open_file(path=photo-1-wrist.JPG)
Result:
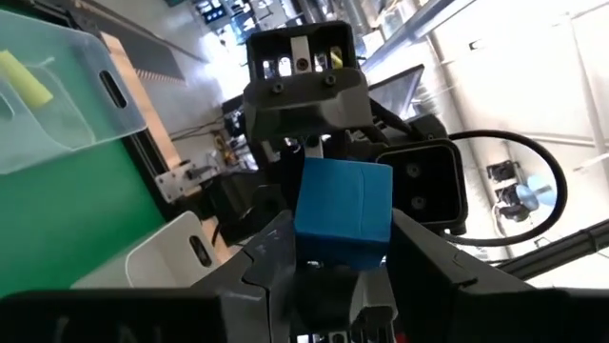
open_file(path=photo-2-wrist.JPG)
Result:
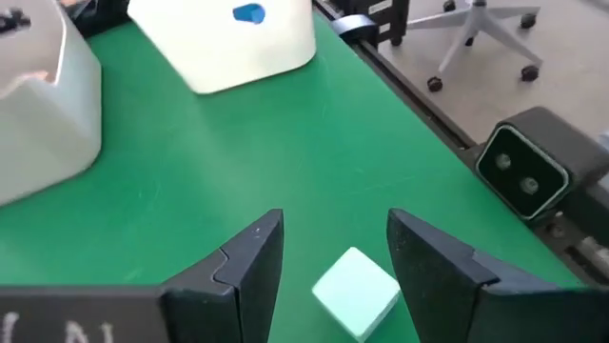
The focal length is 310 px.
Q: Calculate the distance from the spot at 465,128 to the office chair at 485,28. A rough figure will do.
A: 510 mm
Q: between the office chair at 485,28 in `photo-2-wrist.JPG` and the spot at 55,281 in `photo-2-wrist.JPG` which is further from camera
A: the office chair at 485,28 in `photo-2-wrist.JPG`
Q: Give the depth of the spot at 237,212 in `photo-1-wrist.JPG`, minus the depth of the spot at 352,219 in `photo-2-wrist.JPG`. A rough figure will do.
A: 359 mm
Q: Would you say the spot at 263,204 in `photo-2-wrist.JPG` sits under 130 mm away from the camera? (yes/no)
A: no
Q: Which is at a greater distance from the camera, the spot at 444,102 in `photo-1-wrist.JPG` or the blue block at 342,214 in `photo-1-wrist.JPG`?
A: the spot at 444,102 in `photo-1-wrist.JPG`
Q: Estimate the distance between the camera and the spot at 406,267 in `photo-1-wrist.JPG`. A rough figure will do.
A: 80 mm
